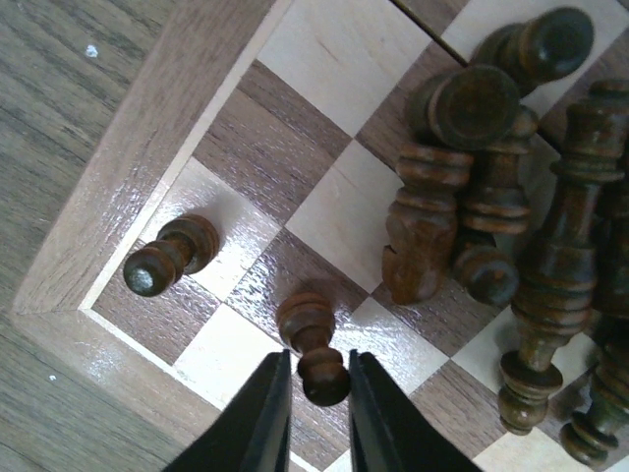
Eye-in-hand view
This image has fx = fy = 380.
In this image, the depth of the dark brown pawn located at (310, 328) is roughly 9.9 cm.
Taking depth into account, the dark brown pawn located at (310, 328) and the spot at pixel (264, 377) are 2.7 cm apart.
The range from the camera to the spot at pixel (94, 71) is 12.2 cm.
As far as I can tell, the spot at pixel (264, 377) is 7.3 cm from the camera.
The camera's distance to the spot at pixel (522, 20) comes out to 8.5 cm.
